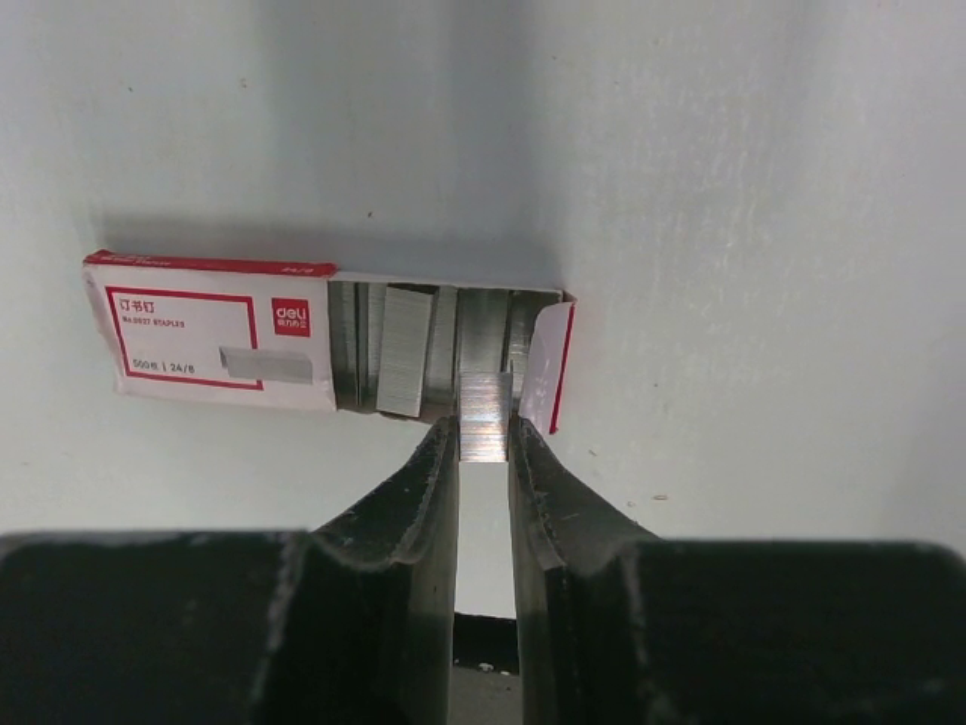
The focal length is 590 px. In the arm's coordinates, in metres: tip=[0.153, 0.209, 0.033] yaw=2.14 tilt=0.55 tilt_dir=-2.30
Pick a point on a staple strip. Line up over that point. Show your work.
Staple strip: at (483, 404)
Spot straight below the gripper: (485, 434)
Gap right in the image ≈ 0.001 m
Gap up in the image ≈ 0.010 m
Image right, in the arm's axes = (cos(yaw), sin(yaw)) = (cos(2.14), sin(2.14)) = (-0.539, 0.842)
Image up, in the arm's axes = (-sin(yaw), cos(yaw)) = (-0.842, -0.539)
Move = gap right × image right + gap up × image up = 0.001 × (-0.539, 0.842) + 0.010 × (-0.842, -0.539) = (-0.009, -0.005) m
Goal = tip + move = (0.153, 0.209) + (-0.009, -0.005) = (0.144, 0.204) m
Length of the move = √((-0.009)² + (-0.005)²) = 0.010 m
Lined up before moving (within 0.02 m)? 0.010 < 0.02, so yes
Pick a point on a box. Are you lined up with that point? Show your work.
Box: at (212, 345)
Spot straight below the gripper: (485, 434)
Gap right in the image ≈ -0.073 m
Gap up in the image ≈ 0.020 m
Image right, in the arm's axes = (cos(yaw), sin(yaw)) = (cos(2.14), sin(2.14)) = (-0.539, 0.842)
Image up, in the arm's axes = (-sin(yaw), cos(yaw)) = (-0.842, -0.539)
Move = gap right × image right + gap up × image up = -0.073 × (-0.539, 0.842) + 0.020 × (-0.842, -0.539) = (0.023, -0.072) m
Goal = tip + move = (0.153, 0.209) + (0.023, -0.072) = (0.176, 0.137) m
Length of the move = √(0.023² + (-0.072)²) = 0.076 m
Lined up (within 0.02 m)? 0.076 ≥ 0.02, so no
